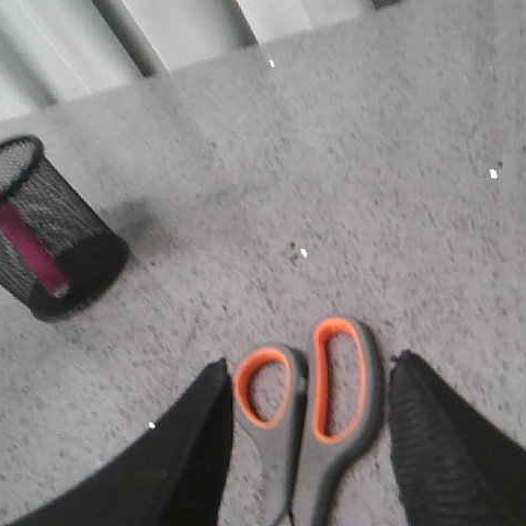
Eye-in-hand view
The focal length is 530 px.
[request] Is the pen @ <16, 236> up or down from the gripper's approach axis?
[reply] down
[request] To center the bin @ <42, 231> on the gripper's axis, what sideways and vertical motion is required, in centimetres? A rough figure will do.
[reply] left: 17; down: 4
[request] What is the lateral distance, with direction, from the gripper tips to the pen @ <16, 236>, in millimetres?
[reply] left: 185
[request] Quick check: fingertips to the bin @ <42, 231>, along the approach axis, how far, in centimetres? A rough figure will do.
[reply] 24
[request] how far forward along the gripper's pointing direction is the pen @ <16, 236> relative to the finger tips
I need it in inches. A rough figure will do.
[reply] 9
